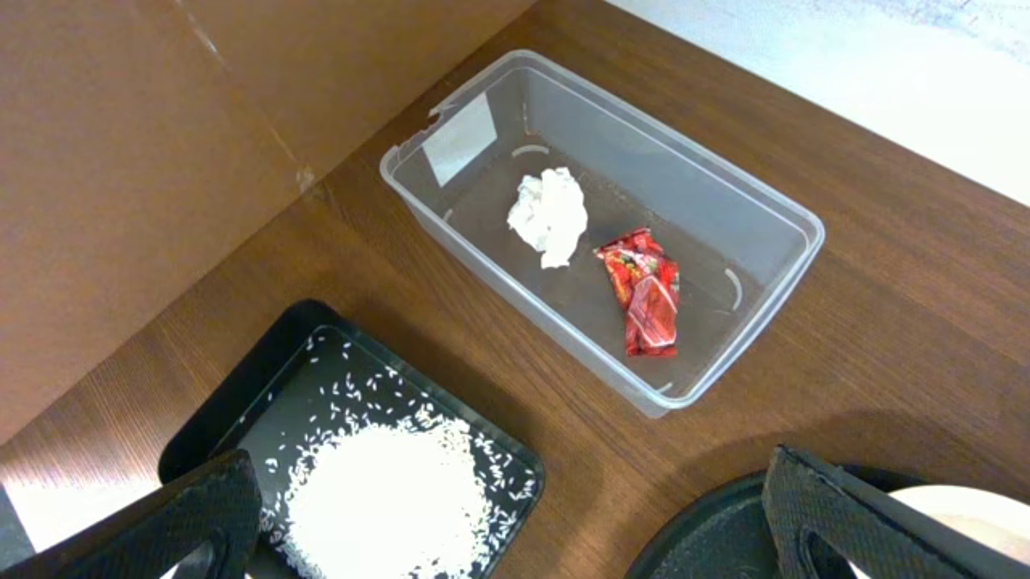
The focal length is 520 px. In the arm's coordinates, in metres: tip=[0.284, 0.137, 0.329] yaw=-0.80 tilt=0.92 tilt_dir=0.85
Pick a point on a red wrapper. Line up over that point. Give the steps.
Red wrapper: pixel (641, 271)
Going straight down, the gripper lands at: (562, 532)
Error right in the picture ≈ 0.073 m
Error up in the picture ≈ 0.200 m
Picture right, in the arm's axes = (cos(yaw), sin(yaw)) = (cos(-0.80), sin(-0.80)) = (0.697, -0.717)
Picture up, in the arm's axes = (-sin(yaw), cos(yaw)) = (0.717, 0.697)
Move = error right × picture right + error up × picture up = 0.073 × (0.697, -0.717) + 0.200 × (0.717, 0.697) = (0.194, 0.087) m
Goal = tip + move = (0.284, 0.137) + (0.194, 0.087) = (0.478, 0.224) m
Length of the move = √(0.194² + 0.087²) = 0.213 m
Lined up before moving (within 0.02 m)? 0.213 ≥ 0.02, so no
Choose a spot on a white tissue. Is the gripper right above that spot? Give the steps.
White tissue: pixel (549, 211)
Going straight down, the gripper lands at: (562, 532)
Error right in the picture ≈ -0.003 m
Error up in the picture ≈ 0.270 m
Picture right, in the arm's axes = (cos(yaw), sin(yaw)) = (cos(-0.80), sin(-0.80)) = (0.697, -0.717)
Picture up, in the arm's axes = (-sin(yaw), cos(yaw)) = (0.717, 0.697)
Move = error right × picture right + error up × picture up = -0.003 × (0.697, -0.717) + 0.270 × (0.717, 0.697) = (0.191, 0.190) m
Goal = tip + move = (0.284, 0.137) + (0.191, 0.190) = (0.475, 0.327) m
Length of the move = √(0.191² + 0.190²) = 0.269 m
Lined up (within 0.02 m)? 0.269 ≥ 0.02, so no
